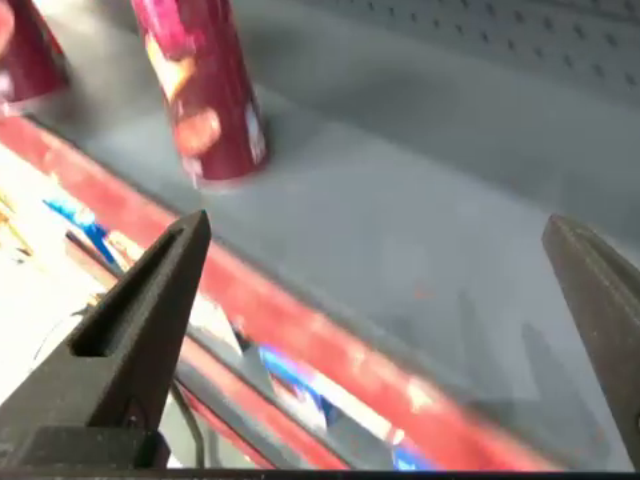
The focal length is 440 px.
Operator: Of point <279, 36> and point <530, 171>, which lies nearer to the camera?
Robot: Should be point <530, 171>.
Operator: How far does the camera sit from point <126, 354>? No need to be exact.
Robot: Estimated at 0.08 m.
Operator: Tell me the distance from the viewpoint to point <578, 200>. No need to be exact.
Robot: About 0.28 m from the camera.
